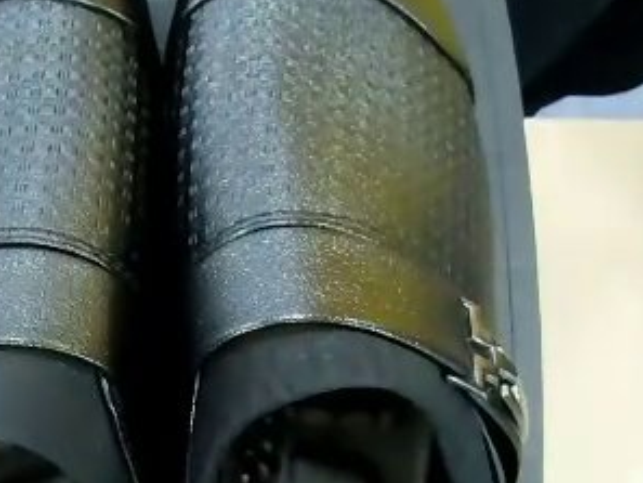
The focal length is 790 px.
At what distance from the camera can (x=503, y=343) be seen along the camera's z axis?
0.233m

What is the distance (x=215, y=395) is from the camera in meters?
0.137

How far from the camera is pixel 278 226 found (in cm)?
15.3

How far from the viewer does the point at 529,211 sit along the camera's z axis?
0.791ft

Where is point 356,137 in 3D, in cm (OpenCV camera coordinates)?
(0.8, -2.2, 16.7)

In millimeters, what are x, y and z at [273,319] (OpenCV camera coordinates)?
(-8, 14, 139)

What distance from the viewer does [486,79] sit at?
24.3 centimetres

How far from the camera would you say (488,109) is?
0.794ft

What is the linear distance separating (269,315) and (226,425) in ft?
0.070

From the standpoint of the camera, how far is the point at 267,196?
0.520 ft

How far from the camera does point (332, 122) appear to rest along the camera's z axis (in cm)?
16.7

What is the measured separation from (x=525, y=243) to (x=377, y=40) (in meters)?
0.090

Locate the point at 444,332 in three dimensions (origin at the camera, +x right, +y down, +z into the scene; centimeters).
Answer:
(2.4, 1.7, 14.7)

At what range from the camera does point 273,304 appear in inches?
5.54
